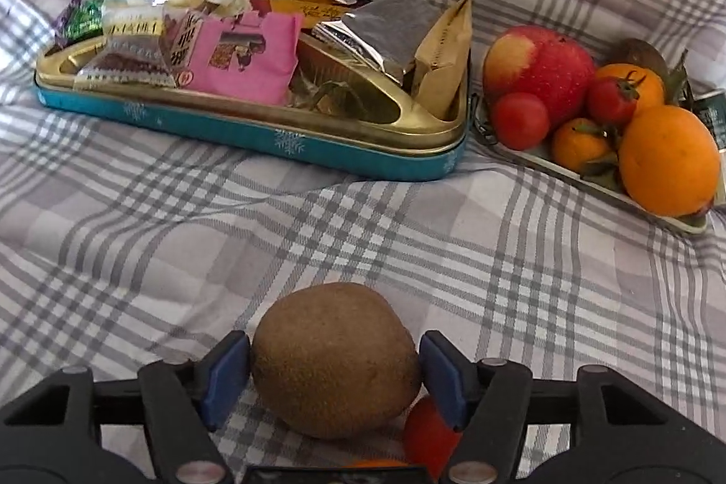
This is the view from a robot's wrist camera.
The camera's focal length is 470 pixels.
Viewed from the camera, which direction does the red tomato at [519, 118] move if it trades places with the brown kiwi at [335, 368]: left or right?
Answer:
left
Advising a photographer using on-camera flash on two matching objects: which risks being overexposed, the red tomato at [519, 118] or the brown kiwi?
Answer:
the brown kiwi
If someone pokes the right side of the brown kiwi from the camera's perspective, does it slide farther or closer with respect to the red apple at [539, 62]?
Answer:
farther
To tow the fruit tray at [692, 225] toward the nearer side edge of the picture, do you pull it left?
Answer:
no
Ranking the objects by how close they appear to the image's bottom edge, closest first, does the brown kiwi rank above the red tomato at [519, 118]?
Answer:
yes
